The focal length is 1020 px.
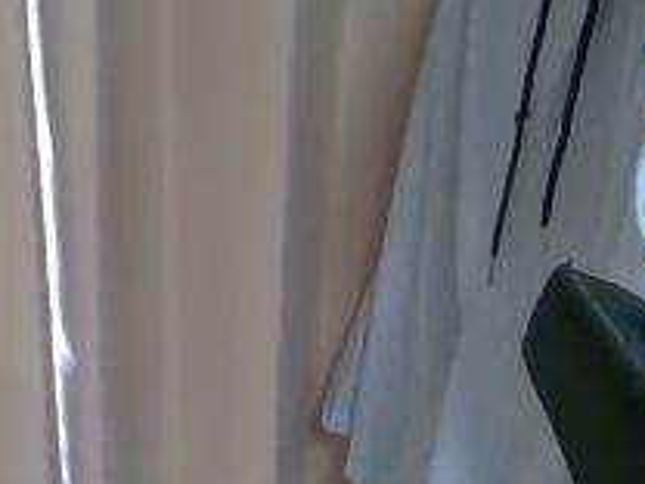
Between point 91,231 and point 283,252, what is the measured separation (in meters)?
0.175

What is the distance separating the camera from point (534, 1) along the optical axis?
630mm

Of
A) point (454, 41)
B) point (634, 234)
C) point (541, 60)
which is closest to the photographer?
point (634, 234)

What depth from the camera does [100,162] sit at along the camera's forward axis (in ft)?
2.672

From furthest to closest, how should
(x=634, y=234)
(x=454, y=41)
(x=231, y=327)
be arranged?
(x=231, y=327)
(x=454, y=41)
(x=634, y=234)

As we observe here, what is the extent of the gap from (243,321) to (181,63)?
25.4cm

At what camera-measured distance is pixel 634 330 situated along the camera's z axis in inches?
6.15

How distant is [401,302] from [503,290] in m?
0.255

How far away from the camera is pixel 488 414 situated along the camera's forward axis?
0.718m

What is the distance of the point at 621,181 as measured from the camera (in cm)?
49.9

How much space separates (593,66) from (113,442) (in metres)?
0.617

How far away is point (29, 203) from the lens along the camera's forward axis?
2.681 feet

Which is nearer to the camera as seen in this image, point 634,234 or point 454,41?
point 634,234

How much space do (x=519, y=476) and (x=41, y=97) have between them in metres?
0.442

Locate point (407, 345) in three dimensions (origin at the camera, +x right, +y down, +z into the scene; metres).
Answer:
(0.075, 0.095, 0.952)

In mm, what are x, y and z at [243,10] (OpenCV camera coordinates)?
(-63, -178, 813)

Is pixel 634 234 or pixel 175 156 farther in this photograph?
pixel 175 156

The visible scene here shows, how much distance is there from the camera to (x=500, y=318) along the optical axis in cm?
69.6

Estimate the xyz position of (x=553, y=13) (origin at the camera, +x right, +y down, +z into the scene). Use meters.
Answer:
(0.122, -0.123, 0.611)

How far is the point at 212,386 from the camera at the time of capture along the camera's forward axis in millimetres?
1015

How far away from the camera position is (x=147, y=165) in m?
0.871

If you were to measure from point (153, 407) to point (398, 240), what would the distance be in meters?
0.301
